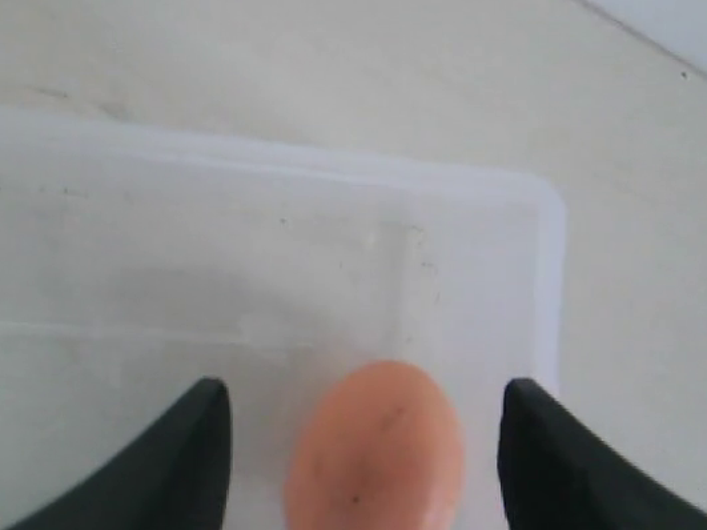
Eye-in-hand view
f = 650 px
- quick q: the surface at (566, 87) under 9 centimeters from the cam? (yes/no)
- No.
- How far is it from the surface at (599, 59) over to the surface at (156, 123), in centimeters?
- 14.3 centimeters.
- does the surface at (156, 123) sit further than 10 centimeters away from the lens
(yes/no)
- Yes.
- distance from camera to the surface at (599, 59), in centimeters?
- 21.5 centimeters.
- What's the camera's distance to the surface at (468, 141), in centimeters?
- 20.5 centimeters.
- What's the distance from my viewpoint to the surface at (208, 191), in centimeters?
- 18.9 centimeters.
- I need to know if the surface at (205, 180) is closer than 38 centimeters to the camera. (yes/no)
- Yes.
